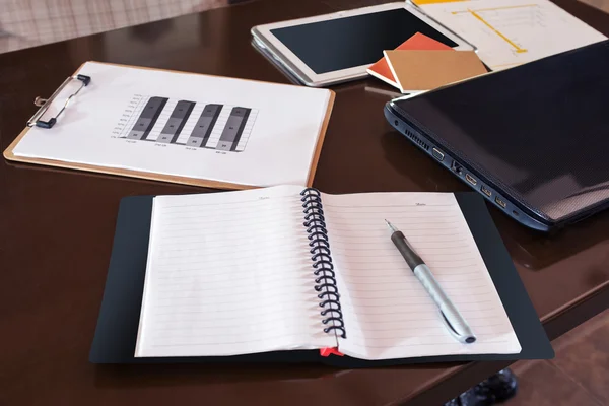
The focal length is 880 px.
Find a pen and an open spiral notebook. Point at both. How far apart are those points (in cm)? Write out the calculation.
Pen: at (432, 288), depth ~ 71.0 cm
Open spiral notebook: at (311, 277), depth ~ 70.3 cm
Gap in the image plane ~ 9.9 cm
Depth gap = 71.0 - 70.3 = 0.7 cm
Straight-line distance = sqrt(gap in the image plane**2 + depth gap**2) = sqrt(9.9**2 + 0.7**2) = 9.9 cm
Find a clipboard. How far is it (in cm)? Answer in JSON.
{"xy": [137, 174], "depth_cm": 82.0}
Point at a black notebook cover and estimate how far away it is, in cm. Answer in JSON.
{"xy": [134, 273], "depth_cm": 72.0}
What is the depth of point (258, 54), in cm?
103.3
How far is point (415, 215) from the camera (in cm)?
79.1
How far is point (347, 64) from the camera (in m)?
1.000
